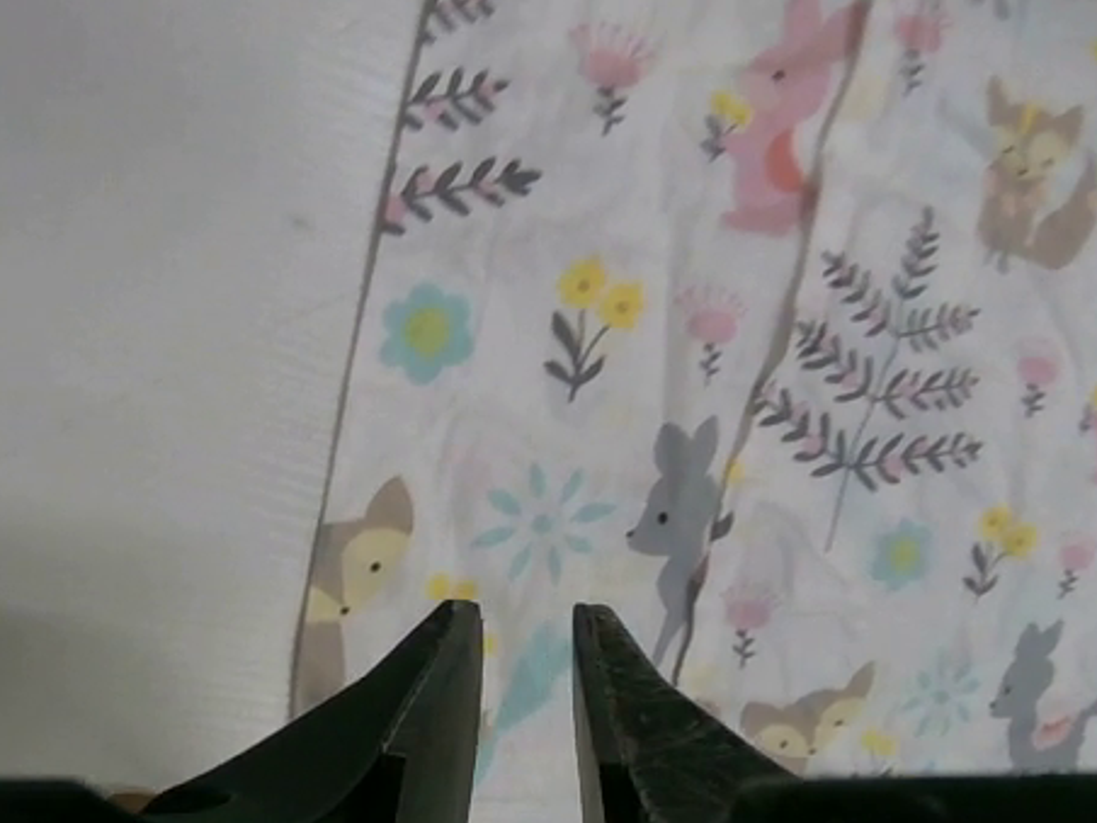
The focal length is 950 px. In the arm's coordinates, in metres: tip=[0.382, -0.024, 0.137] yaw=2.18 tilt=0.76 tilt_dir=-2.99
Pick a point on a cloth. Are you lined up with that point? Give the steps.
Cloth: pixel (845, 314)
Where the gripper would land if lowered straight down: (361, 483)
Error right in the image: about 0.161 m
Error up in the image: about 0.044 m
Image right, in the arm's axes = (cos(yaw), sin(yaw)) = (cos(2.18), sin(2.18)) = (-0.572, 0.820)
Image up, in the arm's axes = (-sin(yaw), cos(yaw)) = (-0.820, -0.572)
Move = error right * image right + error up * image up = 0.161 * (-0.572, 0.820) + 0.044 * (-0.820, -0.572) = (-0.128, 0.107) m
New position = tip + move = (0.382, -0.024) + (-0.128, 0.107) = (0.254, 0.083) m
Distance to move = sqrt((-0.128)^2 + 0.107^2) = 0.167 m
Lined up (within 0.02 m)? 0.167 >= 0.02, so no
